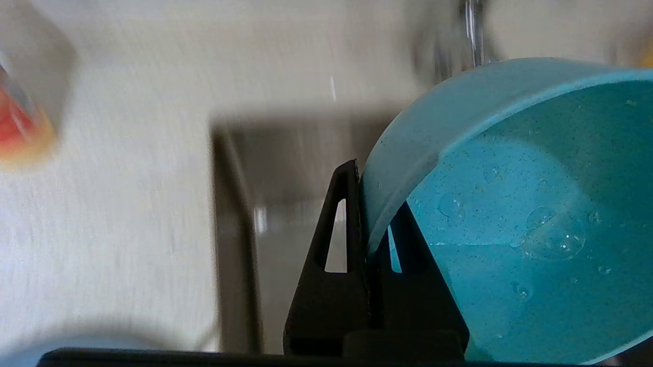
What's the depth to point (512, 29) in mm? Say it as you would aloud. four hundred forty millimetres
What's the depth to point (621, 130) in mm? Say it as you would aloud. one hundred seventeen millimetres
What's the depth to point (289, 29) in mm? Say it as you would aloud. three hundred ninety-six millimetres
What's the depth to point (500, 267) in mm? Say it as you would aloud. one hundred forty-nine millimetres
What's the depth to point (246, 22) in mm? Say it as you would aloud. three hundred eighty-five millimetres
